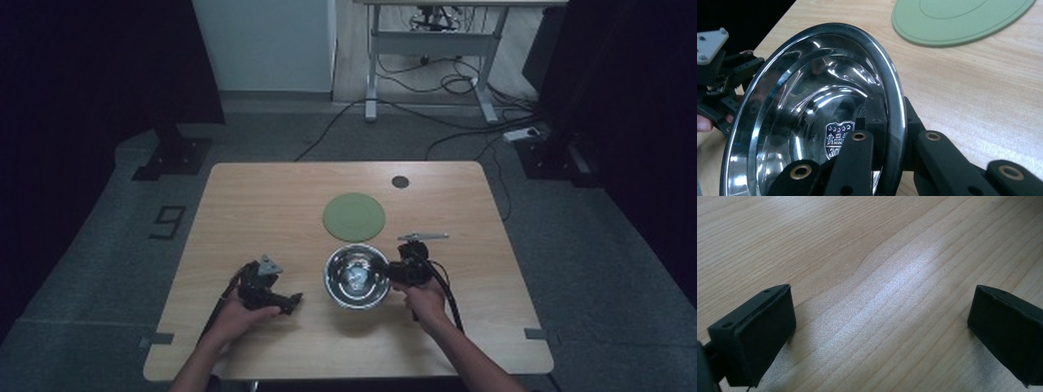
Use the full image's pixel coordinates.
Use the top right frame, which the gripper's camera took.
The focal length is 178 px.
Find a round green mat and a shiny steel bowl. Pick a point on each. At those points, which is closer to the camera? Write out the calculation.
Round green mat: pixel (958, 20), depth ≈ 19.6 cm
Shiny steel bowl: pixel (819, 101), depth ≈ 17.4 cm
Compare the depths: 17.4 < 19.6
Answer: shiny steel bowl
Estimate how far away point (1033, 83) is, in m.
0.14
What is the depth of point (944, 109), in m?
0.16
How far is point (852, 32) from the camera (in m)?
0.11
